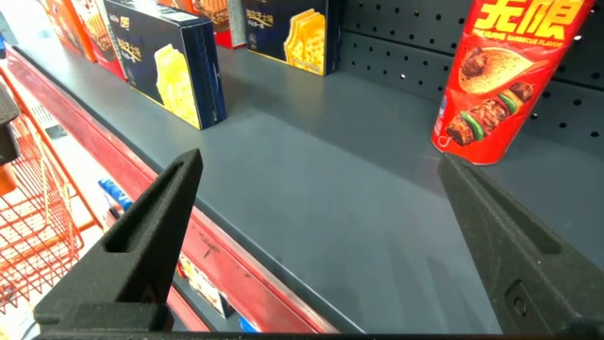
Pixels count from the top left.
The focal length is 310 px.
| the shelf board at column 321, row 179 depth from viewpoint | 29.3 cm |
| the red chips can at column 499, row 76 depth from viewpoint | 26.2 cm |
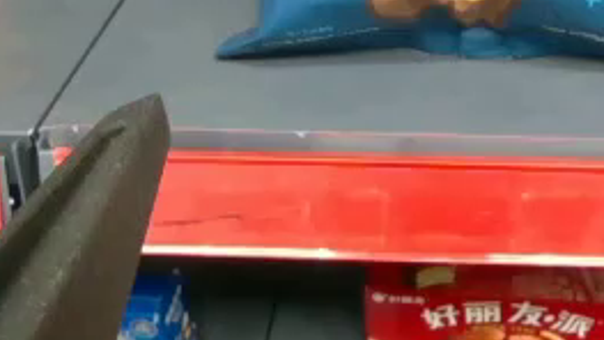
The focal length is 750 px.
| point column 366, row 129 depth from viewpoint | 28.5 cm |
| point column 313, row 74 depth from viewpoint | 31.9 cm |
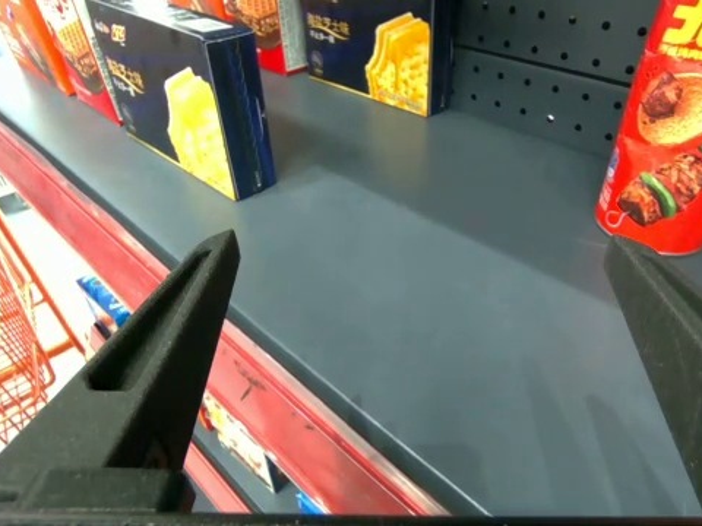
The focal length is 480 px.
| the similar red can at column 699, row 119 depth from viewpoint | 24.6 cm |
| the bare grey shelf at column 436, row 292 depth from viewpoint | 28.1 cm |
